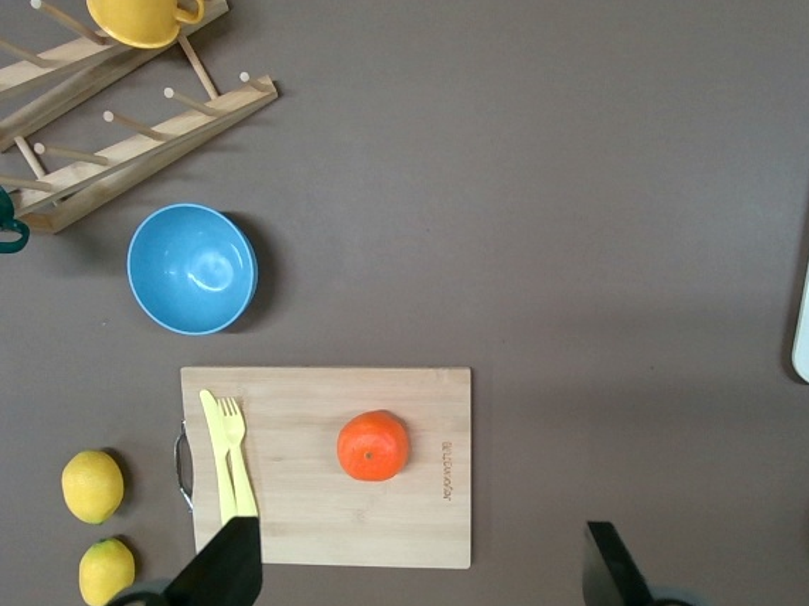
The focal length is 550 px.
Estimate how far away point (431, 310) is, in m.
0.61
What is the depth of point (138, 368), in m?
0.63
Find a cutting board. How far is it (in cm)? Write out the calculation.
Location: (322, 516)
Edges: (193, 467), (469, 467)
Apparent size = 469 - 193 = 276 px
Actual size ≈ 32.2 cm
Depth = focal length × actual size / apparent size = 550 × 32.2 / 276 = 64.2 cm
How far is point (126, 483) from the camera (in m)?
0.65
